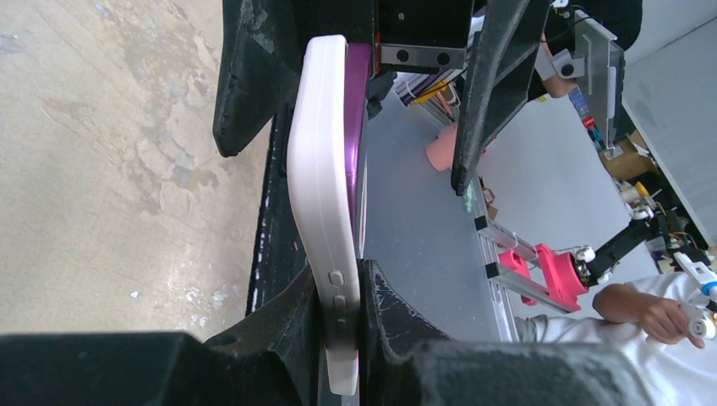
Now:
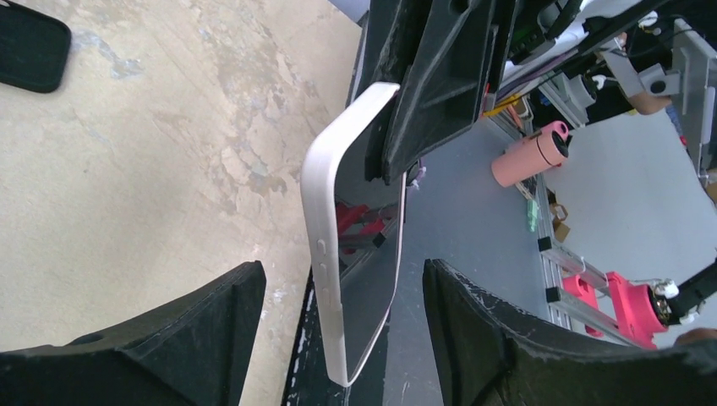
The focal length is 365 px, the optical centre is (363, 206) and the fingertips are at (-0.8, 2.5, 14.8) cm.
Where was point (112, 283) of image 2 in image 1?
[2, 307]
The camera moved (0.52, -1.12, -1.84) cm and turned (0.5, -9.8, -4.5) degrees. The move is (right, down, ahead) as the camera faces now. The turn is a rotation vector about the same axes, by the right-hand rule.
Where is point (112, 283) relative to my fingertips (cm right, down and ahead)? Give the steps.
In image 1: (2, 307)
Lens distortion: small
With the camera's turn undone = (2, 307) rotated by (-0.5, 9.8, 4.5) degrees = (102, 274)
Disparity in x = 102 − 112 = -10 px
Pixels from centre = 102 − 363 = -261 px
Depth = (focal length × move right − pixels from centre × move ahead) ÷ disparity = (365 × 0.52 − (-261) × (-1.84)) ÷ (-10) = (189.8 − 480.24) ÷ (-10) = -290.44 ÷ (-10) = 29.0 cm
Right of the camera ≈ -20.3 cm
Down from the camera ≈ 6.2 cm
From the fingertips = (right, down, depth) − fingertips = (-20.3, 6.2, 29.0) − (-0.8, 2.5, 14.8) = (-19.5, 3.7, 14.2) cm
Between the fingers? no
